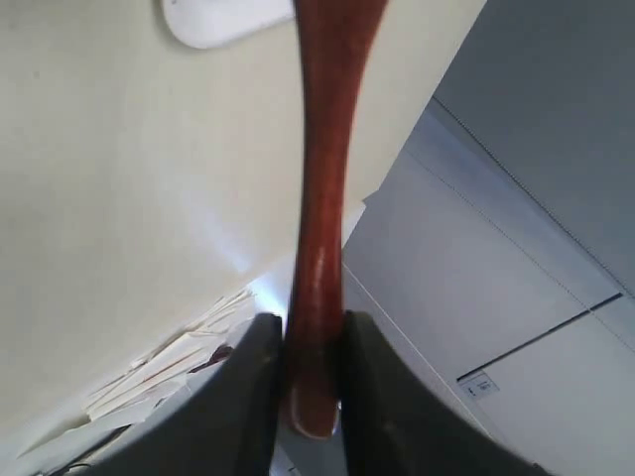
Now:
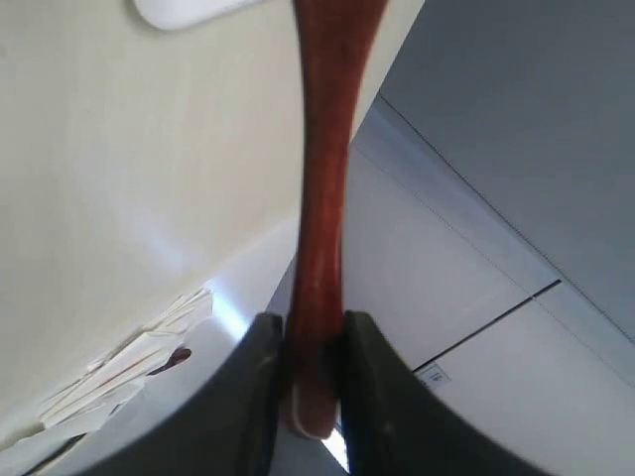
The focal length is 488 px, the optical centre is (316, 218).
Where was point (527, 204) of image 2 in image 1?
[587, 213]
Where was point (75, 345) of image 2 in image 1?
[119, 345]
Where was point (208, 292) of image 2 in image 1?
[250, 294]
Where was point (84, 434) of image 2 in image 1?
[130, 425]
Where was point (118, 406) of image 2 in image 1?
[161, 400]
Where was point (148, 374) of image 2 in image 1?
[190, 371]
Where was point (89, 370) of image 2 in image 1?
[133, 366]
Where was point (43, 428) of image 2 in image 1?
[89, 420]
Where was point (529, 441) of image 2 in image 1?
[580, 459]
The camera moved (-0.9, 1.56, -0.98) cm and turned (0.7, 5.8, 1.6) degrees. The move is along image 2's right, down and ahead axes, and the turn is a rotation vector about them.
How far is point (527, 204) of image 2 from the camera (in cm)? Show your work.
Match in image 1: (587, 213)
Lens distortion: small
Without the rotation = (587, 213) rotated by (-0.7, -5.8, -1.6) degrees = (525, 213)
Disparity in y = 213 - 204 = 9 px, too small to triangulate
Depth by eye ≈ 87.6 cm
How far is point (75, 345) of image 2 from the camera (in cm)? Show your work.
Match in image 1: (119, 345)
Lens distortion: small
Without the rotation = (119, 345) rotated by (-0.7, -5.8, -1.6) degrees = (62, 364)
Disparity in y = 364 - 345 = 19 px
Pixels from centre = 364 - 218 = 146 px
Depth = (focal length * move down - pixels from centre * move ahead) / disparity = (488 * 1.56 - 146 * (-0.98)) / 19 = (761.28 - (-143.08)) / 19 = 904.36 / 19 = 47.6 cm
